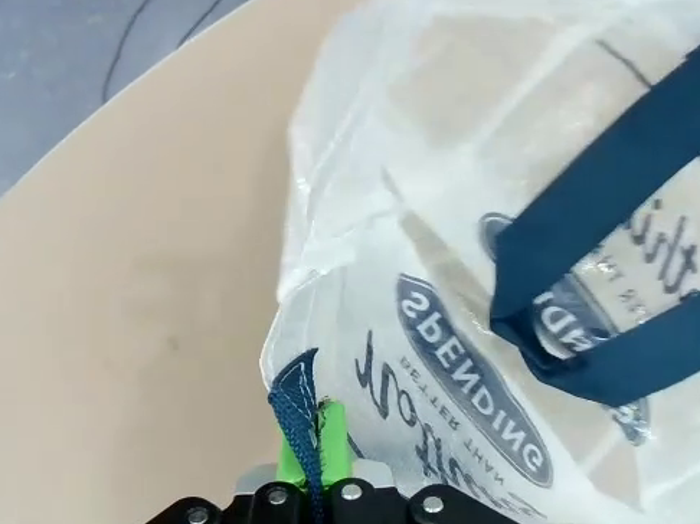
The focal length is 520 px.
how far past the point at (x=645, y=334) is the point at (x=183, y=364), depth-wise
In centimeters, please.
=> about 16 cm
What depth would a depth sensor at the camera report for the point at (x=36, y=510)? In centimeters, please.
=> about 37 cm
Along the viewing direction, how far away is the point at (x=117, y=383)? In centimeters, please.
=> about 38 cm
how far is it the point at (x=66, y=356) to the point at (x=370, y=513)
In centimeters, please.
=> about 36 cm
